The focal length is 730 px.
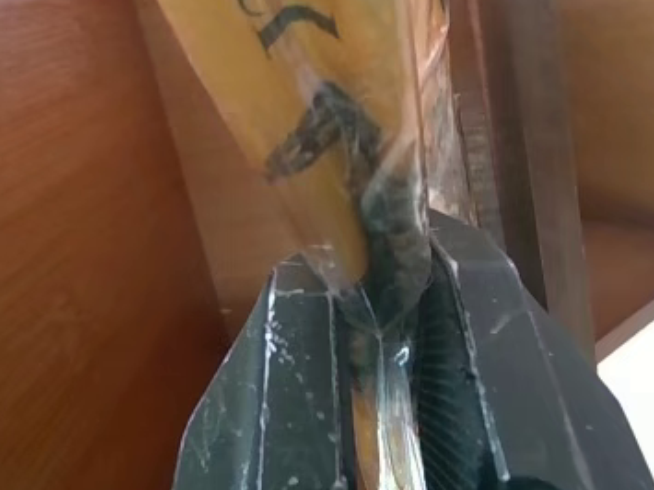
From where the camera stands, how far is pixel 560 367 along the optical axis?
0.068 metres

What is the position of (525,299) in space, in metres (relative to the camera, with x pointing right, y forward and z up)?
(0.020, 0.075, -0.005)

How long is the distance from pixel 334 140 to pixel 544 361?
0.028 metres

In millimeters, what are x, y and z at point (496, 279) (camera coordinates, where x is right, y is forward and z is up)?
(18, 77, -4)

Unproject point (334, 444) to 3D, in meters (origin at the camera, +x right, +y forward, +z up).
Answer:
(0.001, 0.062, -0.017)

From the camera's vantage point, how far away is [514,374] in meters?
0.066

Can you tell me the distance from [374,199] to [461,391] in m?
0.019

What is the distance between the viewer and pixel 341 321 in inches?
2.91

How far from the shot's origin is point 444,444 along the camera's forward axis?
69mm

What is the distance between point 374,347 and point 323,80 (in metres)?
0.031

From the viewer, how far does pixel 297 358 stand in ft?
0.225

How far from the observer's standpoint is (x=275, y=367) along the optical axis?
0.068 meters

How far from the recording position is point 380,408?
0.083 metres

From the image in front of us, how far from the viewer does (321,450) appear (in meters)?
0.062

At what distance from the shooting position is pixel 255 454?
6.2 centimetres
